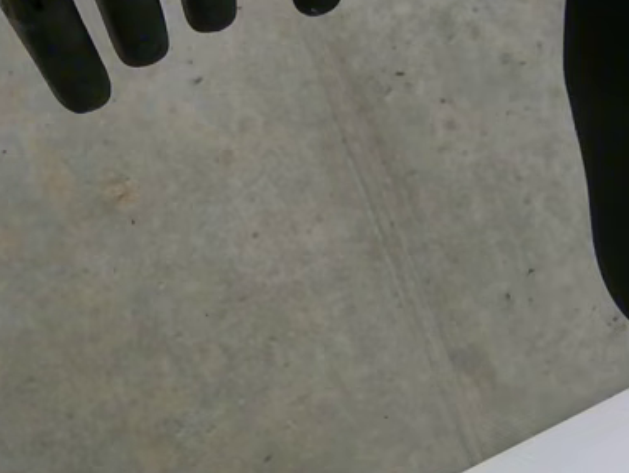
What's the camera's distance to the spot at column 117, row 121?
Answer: 25.9 inches.
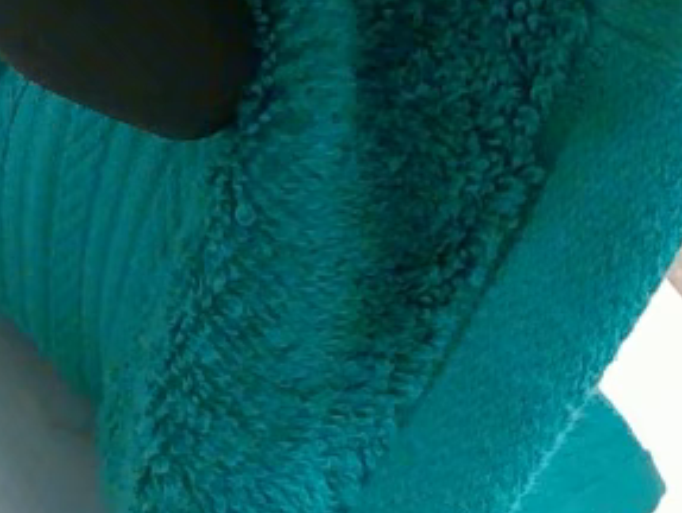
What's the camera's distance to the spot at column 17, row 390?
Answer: 7.5 inches.
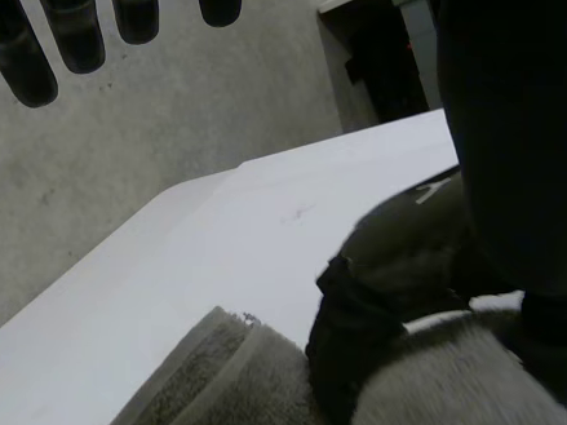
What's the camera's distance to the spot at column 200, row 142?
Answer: 41.6 inches.
